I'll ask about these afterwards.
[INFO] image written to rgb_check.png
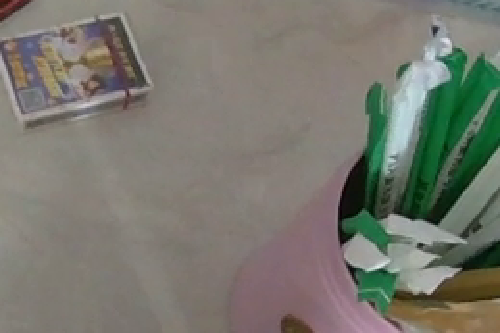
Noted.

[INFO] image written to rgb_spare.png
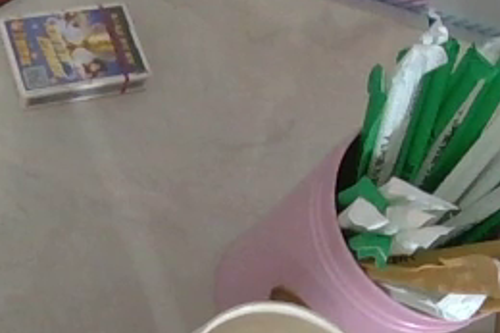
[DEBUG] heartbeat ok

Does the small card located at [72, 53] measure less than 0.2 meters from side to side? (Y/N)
Y
